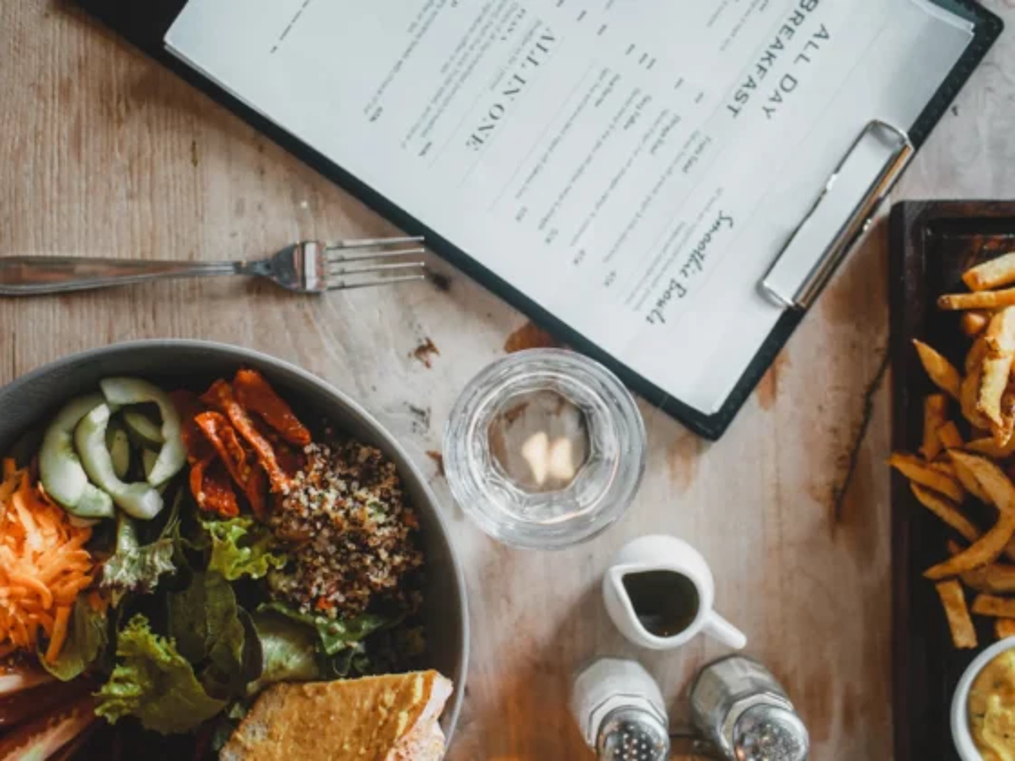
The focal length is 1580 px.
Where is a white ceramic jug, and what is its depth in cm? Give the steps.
Location: (684, 586)
Opposite edges: (615, 558), (745, 644)
Span in pixels = √((745 − 615)² + (644 − 558)²) = 156 px
Real span ≈ 6.5 cm
Distance = focal length × real span ÷ span in pixels = 1580 × 6.5 ÷ 156 = 65.8 cm
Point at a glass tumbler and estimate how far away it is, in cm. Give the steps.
Location: (544, 450)
Opposite edges: (454, 495), (633, 403)
Span in pixels = √((633 − 454)² + (495 − 403)²) = 201 px
Real span ≈ 8.9 cm
Distance = focal length × real span ÷ span in pixels = 1580 × 8.9 ÷ 201 = 70.0 cm
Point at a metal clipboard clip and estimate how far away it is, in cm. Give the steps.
Location: (823, 216)
Opposite edges: (778, 303), (898, 127)
Span in pixels = √((898 − 778)² + (303 − 127)²) = 213 px
Real span ≈ 9.5 cm
Distance = focal length × real span ÷ span in pixels = 1580 × 9.5 ÷ 213 = 70.5 cm
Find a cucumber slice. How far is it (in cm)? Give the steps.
Location: (69, 464)
Opposite edges: (64, 406), (80, 517)
Span in pixels = √((80 − 64)² + (517 − 406)²) = 112 px
Real span ≈ 4.6 cm
Distance = focal length × real span ÷ span in pixels = 1580 × 4.6 ÷ 112 = 64.9 cm
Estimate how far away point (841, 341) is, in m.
0.714
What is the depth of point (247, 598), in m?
0.672
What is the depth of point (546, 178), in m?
0.707
